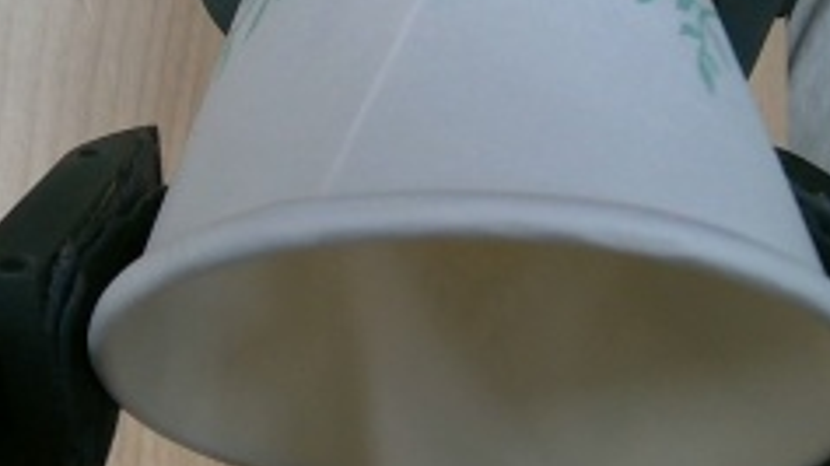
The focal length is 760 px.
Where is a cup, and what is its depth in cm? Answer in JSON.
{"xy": [481, 99], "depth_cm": 5.2}
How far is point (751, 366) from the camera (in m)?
0.075
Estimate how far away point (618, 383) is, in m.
0.088
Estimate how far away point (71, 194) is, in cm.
7.8
